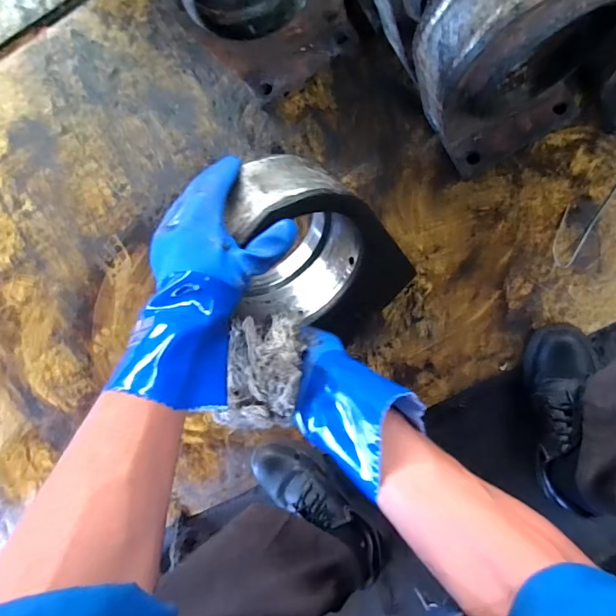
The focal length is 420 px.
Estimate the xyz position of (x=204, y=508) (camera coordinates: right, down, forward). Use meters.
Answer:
(-0.188, 0.371, 0.835)

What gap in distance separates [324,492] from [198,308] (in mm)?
442

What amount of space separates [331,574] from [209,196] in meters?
0.503

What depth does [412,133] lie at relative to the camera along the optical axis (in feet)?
2.269

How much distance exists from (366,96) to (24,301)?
795 millimetres

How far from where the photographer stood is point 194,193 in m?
0.413

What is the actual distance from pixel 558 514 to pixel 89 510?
2.339 ft

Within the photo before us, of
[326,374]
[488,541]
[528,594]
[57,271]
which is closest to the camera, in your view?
[528,594]

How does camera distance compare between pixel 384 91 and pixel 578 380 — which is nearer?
pixel 578 380

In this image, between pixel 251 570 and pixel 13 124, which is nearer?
pixel 251 570

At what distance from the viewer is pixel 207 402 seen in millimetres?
383

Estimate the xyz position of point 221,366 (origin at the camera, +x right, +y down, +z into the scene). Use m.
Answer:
(-0.078, 0.054, 0.409)

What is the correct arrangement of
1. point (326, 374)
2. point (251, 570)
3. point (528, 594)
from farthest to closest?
point (251, 570), point (326, 374), point (528, 594)

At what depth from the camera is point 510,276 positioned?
65.8 centimetres

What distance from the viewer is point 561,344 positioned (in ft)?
2.003

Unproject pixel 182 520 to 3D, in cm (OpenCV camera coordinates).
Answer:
(-22.7, 39.5, 84.0)

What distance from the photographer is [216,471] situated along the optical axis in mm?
826

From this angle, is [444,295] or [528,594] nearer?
[528,594]

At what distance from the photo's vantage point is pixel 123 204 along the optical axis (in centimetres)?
85.9

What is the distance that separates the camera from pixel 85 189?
2.902 feet

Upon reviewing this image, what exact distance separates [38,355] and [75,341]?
3.70 inches

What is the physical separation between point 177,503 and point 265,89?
30.47 inches

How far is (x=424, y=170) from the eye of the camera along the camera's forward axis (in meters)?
0.682
